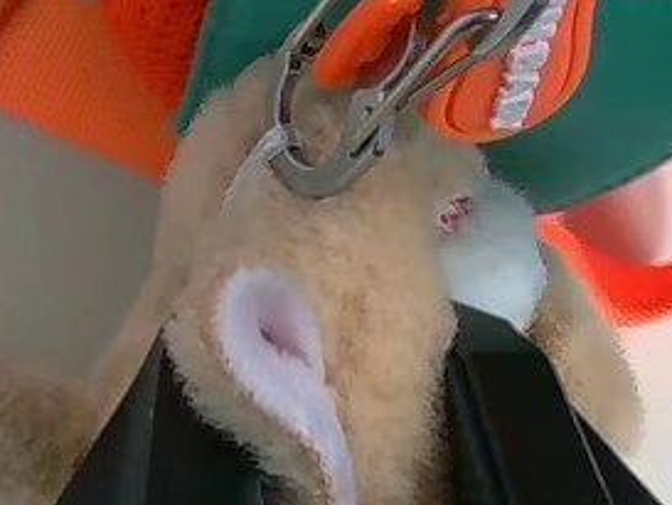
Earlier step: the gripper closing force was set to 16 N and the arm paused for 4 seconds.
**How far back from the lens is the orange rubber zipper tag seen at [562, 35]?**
About 75 mm.

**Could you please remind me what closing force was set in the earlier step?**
The closing force was set to 16 N.

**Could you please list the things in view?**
Tan plush toy, silver carabiner, orange tag, green item, orange and red materials, dark gripper fingers

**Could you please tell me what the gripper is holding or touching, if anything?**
A tan plush toy

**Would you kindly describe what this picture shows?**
A close-up shows a tan plush toy between dark gripper fingers, with a silver carabiner and an orange tag at its top and green and orange items behind it.

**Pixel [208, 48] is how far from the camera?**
The camera is 108 mm from pixel [208, 48].

